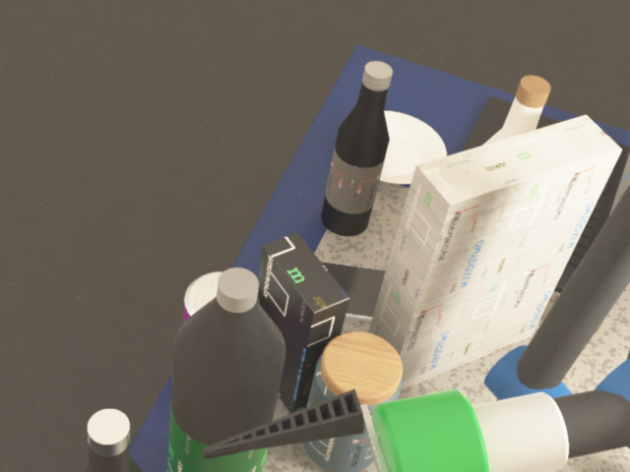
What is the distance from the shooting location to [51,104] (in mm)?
2323

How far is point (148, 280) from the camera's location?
2.00 m

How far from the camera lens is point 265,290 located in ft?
3.17

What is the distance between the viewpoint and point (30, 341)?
1857 mm

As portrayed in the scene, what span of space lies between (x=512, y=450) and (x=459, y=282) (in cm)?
29.6

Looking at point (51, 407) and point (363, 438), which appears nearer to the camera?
point (363, 438)

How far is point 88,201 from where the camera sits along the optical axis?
6.975 ft

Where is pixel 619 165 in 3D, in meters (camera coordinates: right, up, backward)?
(0.417, 0.096, -1.343)

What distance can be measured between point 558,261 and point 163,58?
5.514 ft

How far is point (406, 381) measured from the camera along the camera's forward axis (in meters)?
1.04

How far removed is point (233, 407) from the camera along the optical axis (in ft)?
2.48

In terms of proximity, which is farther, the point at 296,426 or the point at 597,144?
the point at 597,144

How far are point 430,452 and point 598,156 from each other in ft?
1.27

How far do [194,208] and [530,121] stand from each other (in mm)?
1280

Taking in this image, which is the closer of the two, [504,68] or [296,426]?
[296,426]

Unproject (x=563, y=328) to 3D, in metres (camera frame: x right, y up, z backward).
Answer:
(0.214, -0.080, -0.847)

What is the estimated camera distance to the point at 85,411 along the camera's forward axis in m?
1.77

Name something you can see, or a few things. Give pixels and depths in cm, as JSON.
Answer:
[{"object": "bottle", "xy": [224, 377], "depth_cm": 73.9}]
